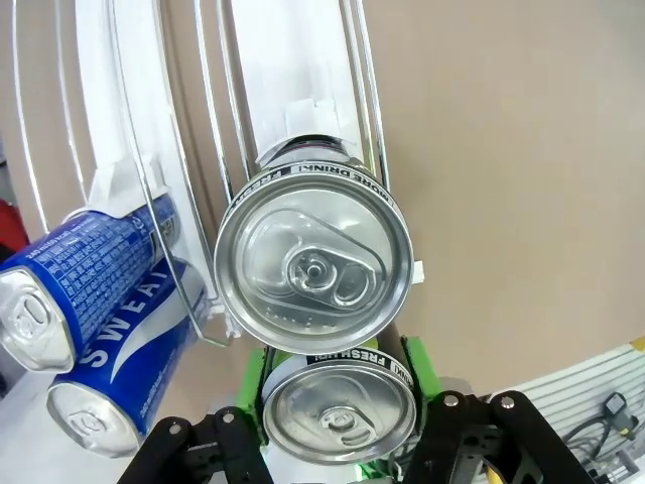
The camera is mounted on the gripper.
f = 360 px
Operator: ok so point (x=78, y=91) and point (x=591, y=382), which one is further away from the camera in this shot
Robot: Point (x=591, y=382) is farther.
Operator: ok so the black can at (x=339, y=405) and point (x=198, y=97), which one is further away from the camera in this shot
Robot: Point (x=198, y=97) is farther.
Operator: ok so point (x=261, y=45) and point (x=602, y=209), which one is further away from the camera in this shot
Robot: Point (x=602, y=209) is farther.
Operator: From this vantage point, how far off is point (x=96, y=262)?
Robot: It's about 5.3 inches away.
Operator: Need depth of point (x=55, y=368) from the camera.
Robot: 4.6 inches from the camera.
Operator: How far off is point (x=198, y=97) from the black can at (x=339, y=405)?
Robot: About 7.8 inches, straight-line.
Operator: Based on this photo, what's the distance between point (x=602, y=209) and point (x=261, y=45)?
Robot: Roughly 11.4 inches in a straight line.
